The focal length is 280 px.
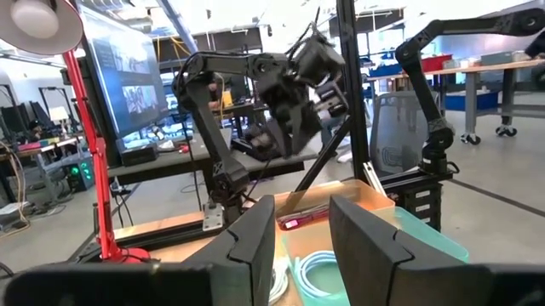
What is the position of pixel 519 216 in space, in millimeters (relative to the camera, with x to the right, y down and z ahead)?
(1792, 444, 1995)

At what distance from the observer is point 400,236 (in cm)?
7.0

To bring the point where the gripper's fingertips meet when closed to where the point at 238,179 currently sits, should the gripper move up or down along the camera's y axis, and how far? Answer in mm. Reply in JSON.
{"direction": "down", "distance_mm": 40}

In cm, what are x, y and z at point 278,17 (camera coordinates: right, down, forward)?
(7.3, -244.2, 483.9)

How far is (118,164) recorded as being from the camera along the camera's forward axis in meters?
0.99

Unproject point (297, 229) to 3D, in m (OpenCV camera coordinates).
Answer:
(0.044, 0.142, 0.527)

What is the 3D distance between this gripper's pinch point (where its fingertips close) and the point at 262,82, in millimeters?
359

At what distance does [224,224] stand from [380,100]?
2.08 m

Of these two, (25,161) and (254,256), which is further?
(25,161)

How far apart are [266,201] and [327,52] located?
0.43 meters

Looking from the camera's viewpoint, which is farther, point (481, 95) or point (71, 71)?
point (481, 95)

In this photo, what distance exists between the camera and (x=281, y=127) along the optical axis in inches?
17.67

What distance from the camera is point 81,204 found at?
387.6cm

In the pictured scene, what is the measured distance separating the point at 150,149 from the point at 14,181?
13.653 feet

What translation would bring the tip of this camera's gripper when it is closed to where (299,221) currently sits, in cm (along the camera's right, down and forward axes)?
(5.1, 14.5, 58.1)

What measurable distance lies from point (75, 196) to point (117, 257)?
4628 millimetres

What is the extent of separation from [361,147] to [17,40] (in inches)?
28.49

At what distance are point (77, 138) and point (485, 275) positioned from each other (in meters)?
5.67

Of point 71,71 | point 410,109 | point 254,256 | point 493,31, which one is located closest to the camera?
point 254,256

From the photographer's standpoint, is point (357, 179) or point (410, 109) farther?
point (410, 109)

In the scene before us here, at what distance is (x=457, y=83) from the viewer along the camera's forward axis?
404.8 centimetres

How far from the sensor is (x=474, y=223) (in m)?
2.01

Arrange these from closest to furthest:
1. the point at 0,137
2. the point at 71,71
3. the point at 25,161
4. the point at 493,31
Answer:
1. the point at 71,71
2. the point at 493,31
3. the point at 0,137
4. the point at 25,161

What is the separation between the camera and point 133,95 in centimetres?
108.2

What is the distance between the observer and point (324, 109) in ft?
1.45

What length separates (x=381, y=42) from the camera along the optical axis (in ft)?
16.17

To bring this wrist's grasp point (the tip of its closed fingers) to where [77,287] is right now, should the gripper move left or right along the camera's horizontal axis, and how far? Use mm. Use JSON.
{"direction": "left", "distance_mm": 36}
